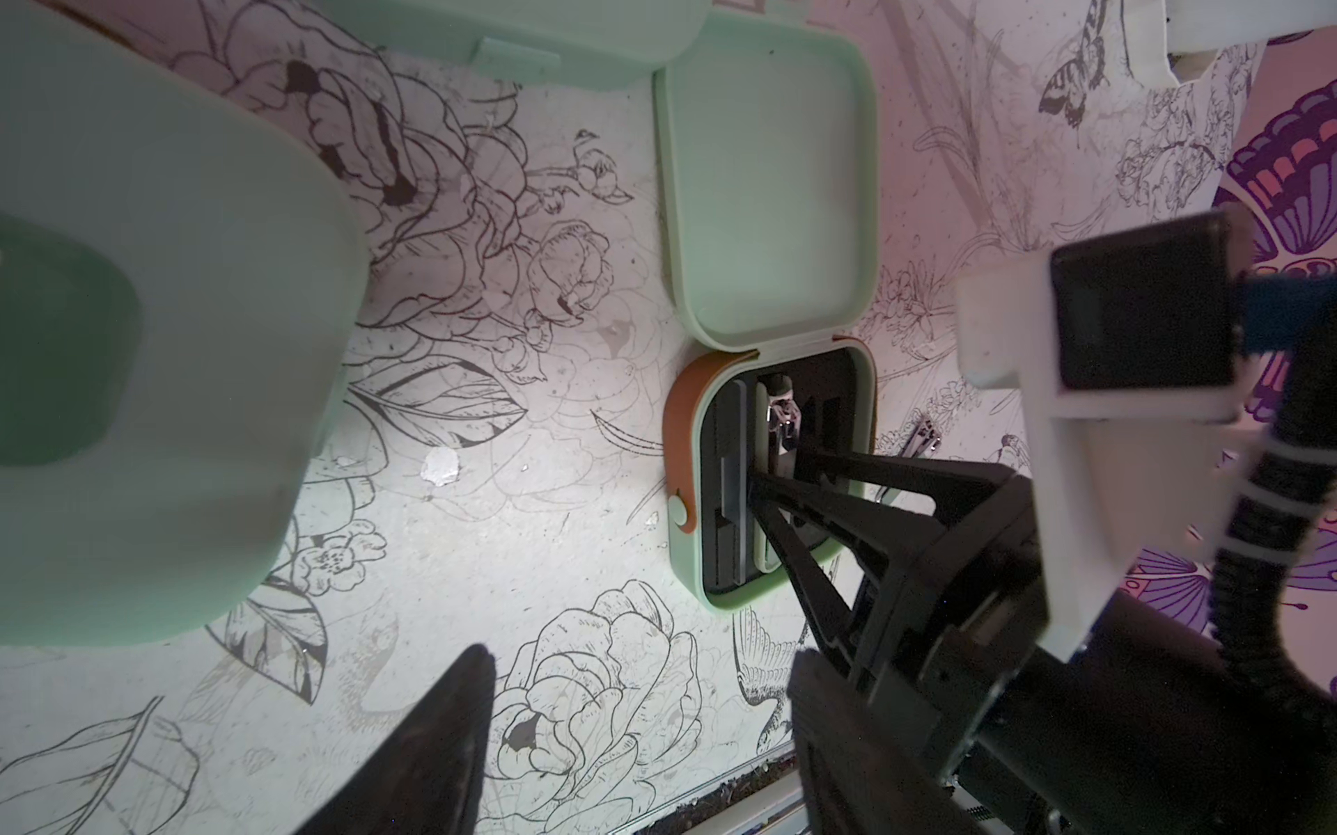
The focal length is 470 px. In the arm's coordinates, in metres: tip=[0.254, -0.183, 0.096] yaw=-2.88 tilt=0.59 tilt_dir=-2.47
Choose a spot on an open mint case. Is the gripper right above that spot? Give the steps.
Open mint case: pixel (767, 203)
Spot straight below the gripper: (520, 511)
Offset right in the image ≈ 0.104 m
Offset up in the image ≈ 0.103 m
Image right, in the arm's axes = (cos(yaw), sin(yaw)) = (cos(-2.88), sin(-2.88)) = (-0.966, -0.259)
Image up, in the arm's axes = (-sin(yaw), cos(yaw)) = (0.259, -0.966)
Move = offset right * image right + offset up * image up = 0.104 * (-0.966, -0.259) + 0.103 * (0.259, -0.966) = (-0.074, -0.126) m
Target = tip + move = (0.254, -0.183) + (-0.074, -0.126) = (0.180, -0.309) m
Length of the move = sqrt((-0.074)^2 + (-0.126)^2) = 0.146 m
Lined up (within 0.02 m)? 0.146 >= 0.02, so no
